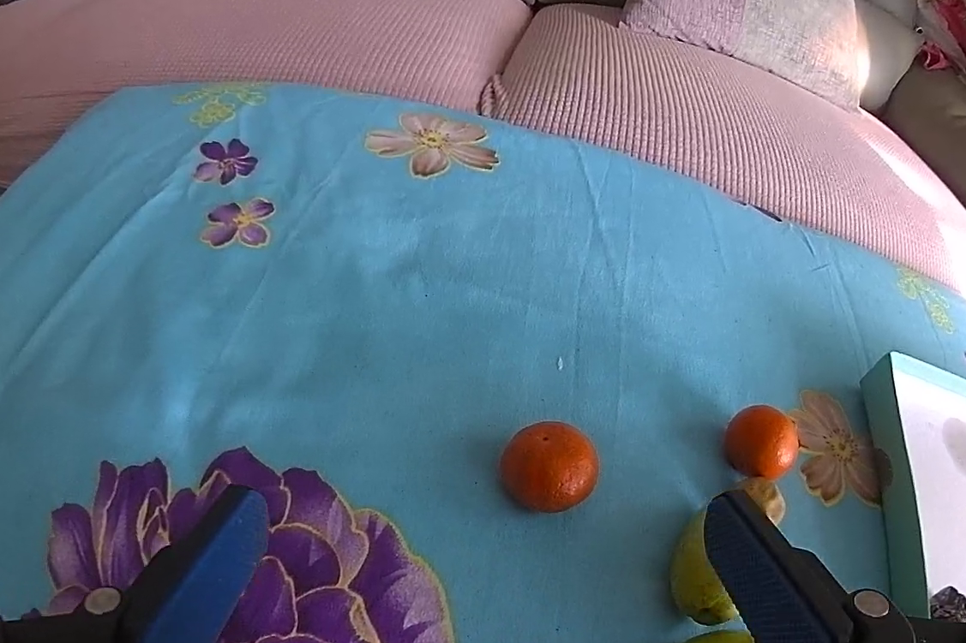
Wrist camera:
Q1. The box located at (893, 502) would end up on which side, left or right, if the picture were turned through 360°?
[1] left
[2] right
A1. [2] right

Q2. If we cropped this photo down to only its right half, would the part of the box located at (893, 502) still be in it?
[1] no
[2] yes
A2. [2] yes

